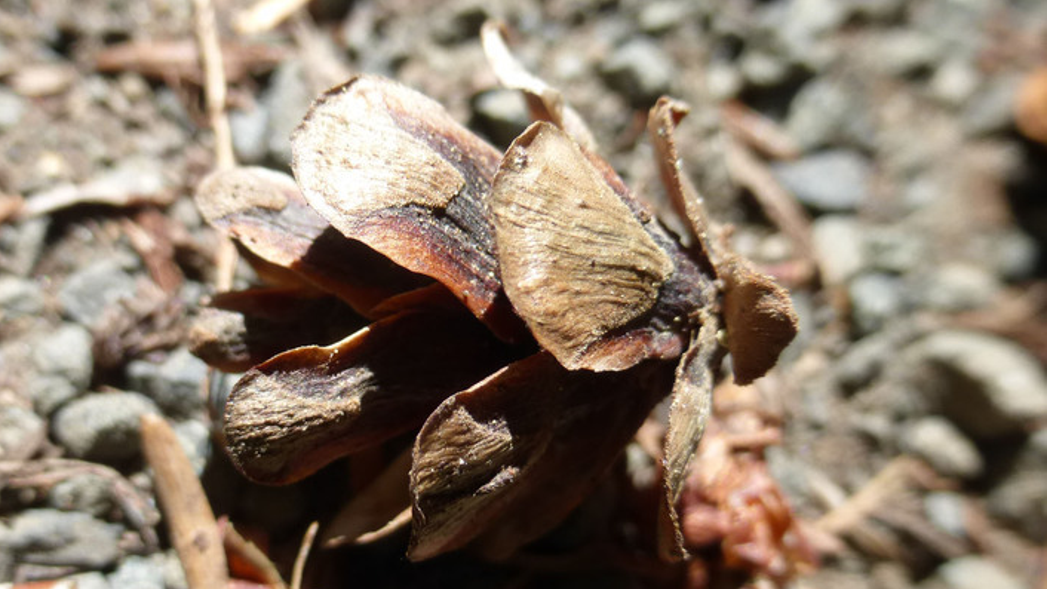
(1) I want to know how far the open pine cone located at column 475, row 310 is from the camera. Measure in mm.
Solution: About 36 mm.
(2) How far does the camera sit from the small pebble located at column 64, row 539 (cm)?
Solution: About 4.1 cm.
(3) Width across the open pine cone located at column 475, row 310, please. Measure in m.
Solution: About 0.017 m.
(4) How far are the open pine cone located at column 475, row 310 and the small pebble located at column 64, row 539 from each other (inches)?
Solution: About 0.7 in.
